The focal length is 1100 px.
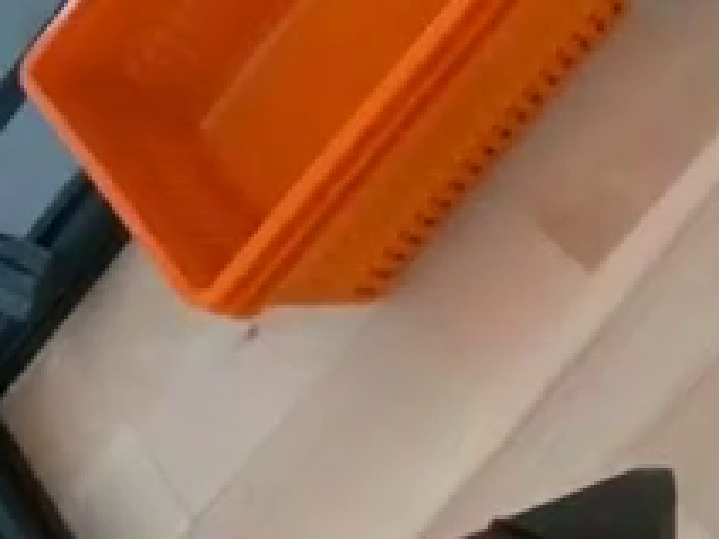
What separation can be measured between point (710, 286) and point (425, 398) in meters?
0.093

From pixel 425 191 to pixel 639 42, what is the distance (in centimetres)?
7.9

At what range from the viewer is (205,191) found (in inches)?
14.51

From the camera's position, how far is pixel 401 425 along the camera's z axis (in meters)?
0.336

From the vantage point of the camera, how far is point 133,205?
32.7 centimetres

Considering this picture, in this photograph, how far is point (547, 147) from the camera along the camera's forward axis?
0.334 meters

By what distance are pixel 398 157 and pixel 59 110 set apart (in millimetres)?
112

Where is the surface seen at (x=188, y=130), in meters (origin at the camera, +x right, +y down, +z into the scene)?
(-0.054, -0.046, 0.396)

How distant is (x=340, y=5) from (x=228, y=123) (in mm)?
55

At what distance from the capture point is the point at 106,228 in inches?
16.28

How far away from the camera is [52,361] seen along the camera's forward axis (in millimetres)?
427

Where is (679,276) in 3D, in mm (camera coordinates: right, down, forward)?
(89, 1, 297)

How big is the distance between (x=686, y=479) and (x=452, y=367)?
3.23 inches

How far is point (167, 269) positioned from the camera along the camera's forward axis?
0.310 meters

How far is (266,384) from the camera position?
37.1cm

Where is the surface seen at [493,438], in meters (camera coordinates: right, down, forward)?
(0.039, 0.049, 0.317)

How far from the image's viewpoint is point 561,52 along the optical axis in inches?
12.37

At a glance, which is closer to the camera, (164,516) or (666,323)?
(666,323)

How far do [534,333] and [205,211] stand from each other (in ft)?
0.353
